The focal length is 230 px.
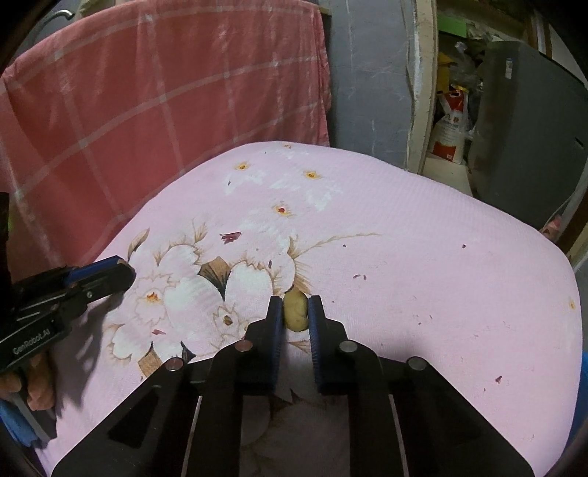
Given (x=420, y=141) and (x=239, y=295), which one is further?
(x=420, y=141)

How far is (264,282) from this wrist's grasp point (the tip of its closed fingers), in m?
0.022

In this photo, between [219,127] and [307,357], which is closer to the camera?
[307,357]

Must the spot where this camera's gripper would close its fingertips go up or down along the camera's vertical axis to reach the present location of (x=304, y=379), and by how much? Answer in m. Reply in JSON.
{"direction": "down", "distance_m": 0.024}

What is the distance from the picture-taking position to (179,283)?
133mm

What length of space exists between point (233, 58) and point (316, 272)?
30.3 cm

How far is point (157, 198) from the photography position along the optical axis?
0.714 feet

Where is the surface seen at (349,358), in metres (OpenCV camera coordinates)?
(0.021, 0.041, 0.072)

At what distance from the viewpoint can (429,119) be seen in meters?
0.436

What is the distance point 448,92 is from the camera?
860mm

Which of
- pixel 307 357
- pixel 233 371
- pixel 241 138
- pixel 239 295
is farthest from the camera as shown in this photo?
pixel 241 138

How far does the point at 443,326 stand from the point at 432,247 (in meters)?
0.059

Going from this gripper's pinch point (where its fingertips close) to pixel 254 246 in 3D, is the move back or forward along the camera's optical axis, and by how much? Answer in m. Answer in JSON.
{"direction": "forward", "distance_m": 0.023}

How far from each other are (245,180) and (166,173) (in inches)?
5.02

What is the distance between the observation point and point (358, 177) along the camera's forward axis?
0.193 metres

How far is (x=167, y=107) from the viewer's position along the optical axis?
19.6cm

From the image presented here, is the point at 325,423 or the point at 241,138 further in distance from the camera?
the point at 241,138

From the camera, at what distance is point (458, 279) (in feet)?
0.376

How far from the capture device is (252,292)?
0.419 ft

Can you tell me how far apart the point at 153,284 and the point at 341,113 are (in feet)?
1.990

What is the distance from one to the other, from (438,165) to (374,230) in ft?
4.396

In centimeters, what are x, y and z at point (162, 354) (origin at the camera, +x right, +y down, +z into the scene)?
(-7.1, 6.1, 10.0)

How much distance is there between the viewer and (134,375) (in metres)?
0.090

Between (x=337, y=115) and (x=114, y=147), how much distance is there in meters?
0.557

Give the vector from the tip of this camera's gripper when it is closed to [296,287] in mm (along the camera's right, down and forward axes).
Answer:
(2, -12, 2)

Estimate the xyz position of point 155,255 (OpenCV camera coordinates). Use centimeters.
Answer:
(-10.4, 0.8, 15.1)

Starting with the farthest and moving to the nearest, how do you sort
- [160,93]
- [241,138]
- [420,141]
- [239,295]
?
[420,141]
[241,138]
[160,93]
[239,295]
